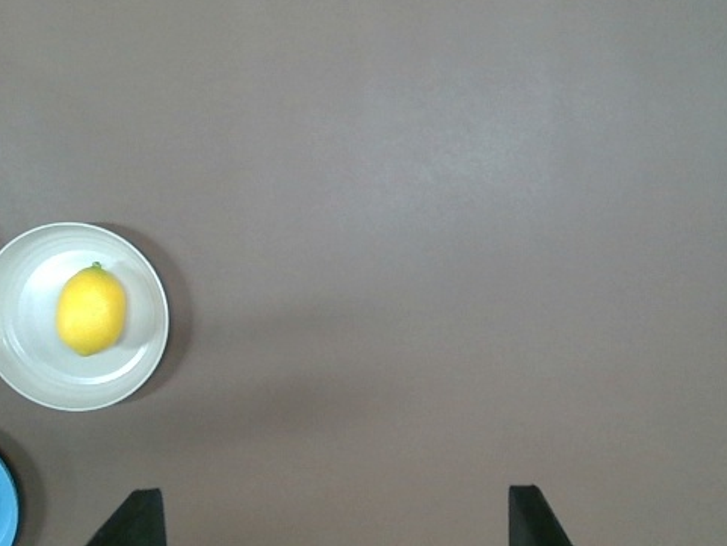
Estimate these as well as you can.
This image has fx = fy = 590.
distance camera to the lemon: 570 millimetres
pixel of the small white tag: Small white tag not visible
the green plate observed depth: Not in view
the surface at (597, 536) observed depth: 651 millimetres
